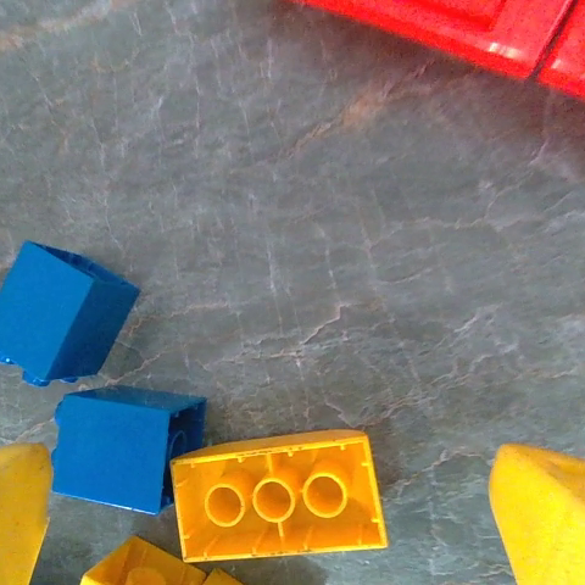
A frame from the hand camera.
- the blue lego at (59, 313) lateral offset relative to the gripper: 7 centimeters to the left
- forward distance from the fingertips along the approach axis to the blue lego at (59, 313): 7 centimeters
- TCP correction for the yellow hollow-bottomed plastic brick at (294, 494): 1 centimeter to the right, then 5 centimeters down
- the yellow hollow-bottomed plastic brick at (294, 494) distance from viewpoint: 14 centimeters
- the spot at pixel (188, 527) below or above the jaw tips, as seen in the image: below
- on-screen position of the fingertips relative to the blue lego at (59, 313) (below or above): below
